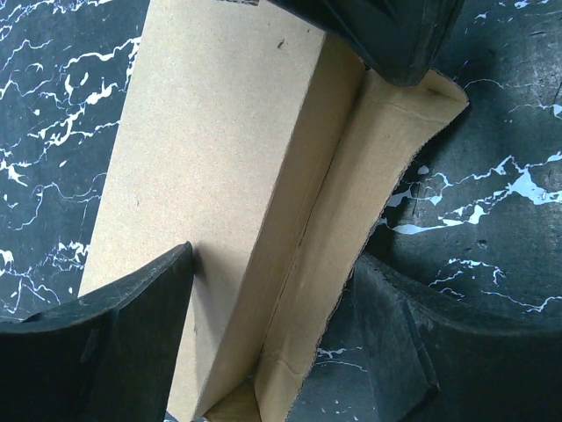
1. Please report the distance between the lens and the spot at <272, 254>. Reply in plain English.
I'd say 0.149 m.
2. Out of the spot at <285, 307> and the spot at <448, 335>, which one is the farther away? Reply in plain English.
The spot at <285, 307>, I'd say.
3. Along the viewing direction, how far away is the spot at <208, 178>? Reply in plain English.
About 0.142 m from the camera.
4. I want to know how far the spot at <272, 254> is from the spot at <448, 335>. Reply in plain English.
0.091 m
